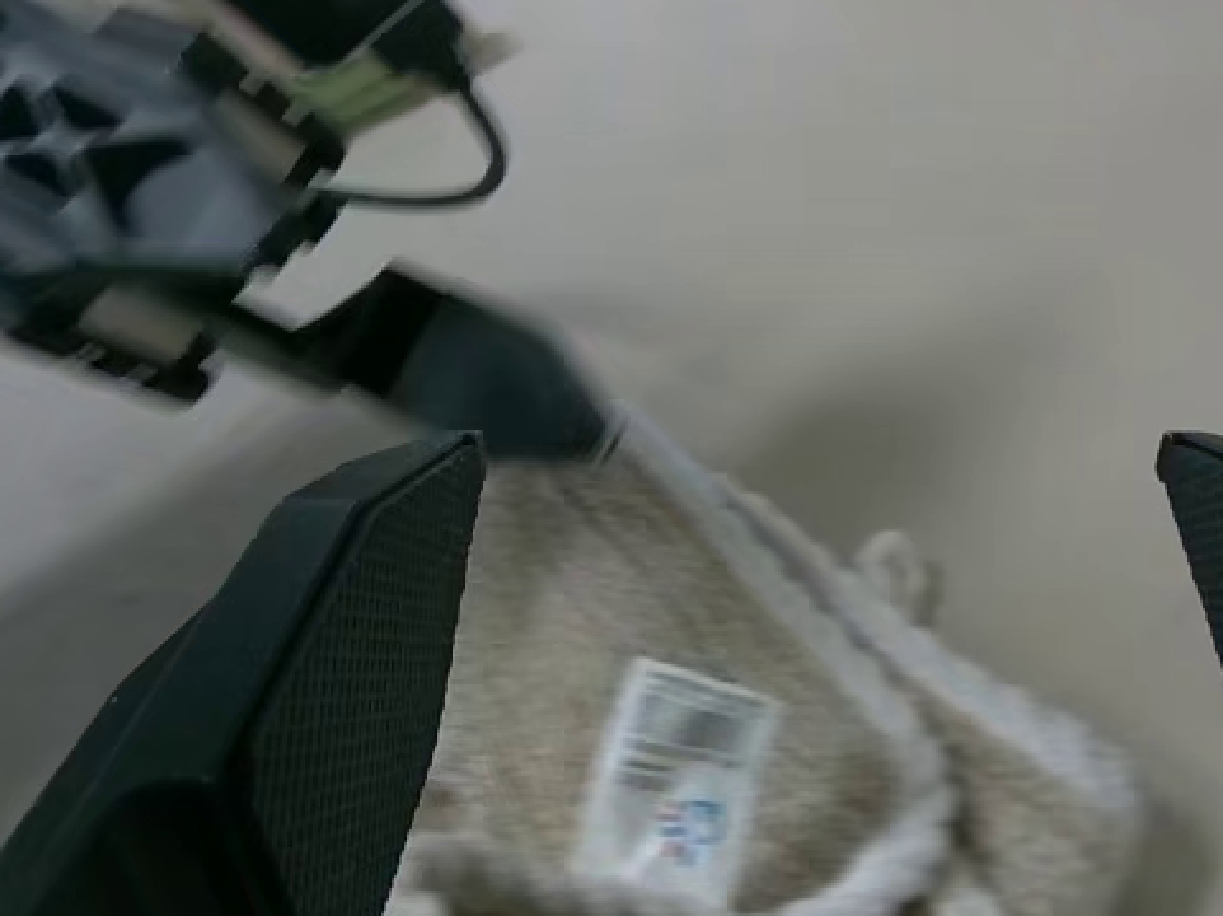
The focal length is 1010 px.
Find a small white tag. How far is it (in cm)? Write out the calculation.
Location: (667, 818)
Endpoints: (650, 883), (704, 679)
Span in the image = √((704 - 650)² + (883 - 679)²) = 211 px
Actual span ≈ 4.2 cm
Distance = focal length · actual span / span in the image = 1010 · 4.2 / 211 = 20.1 cm
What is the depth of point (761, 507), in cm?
24.4
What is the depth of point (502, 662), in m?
0.226
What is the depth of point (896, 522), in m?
0.242
